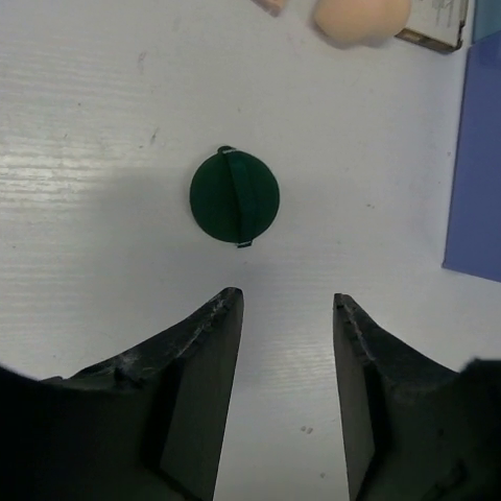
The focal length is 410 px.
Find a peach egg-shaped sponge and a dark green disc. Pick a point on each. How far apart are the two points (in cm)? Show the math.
Peach egg-shaped sponge: pixel (349, 21), depth: about 23.1 cm
Dark green disc: pixel (235, 197), depth: about 23.1 cm
Gap across the image: about 11.9 cm
Depth gap = 23.1 - 23.1 = 0.0 cm
Straight-line distance = sqrt(gap across the image^2 + depth gap^2) = sqrt(11.9^2 + 0.0^2) = 11.9 cm
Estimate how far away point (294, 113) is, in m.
0.249
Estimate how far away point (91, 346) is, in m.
0.220
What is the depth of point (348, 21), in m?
0.231
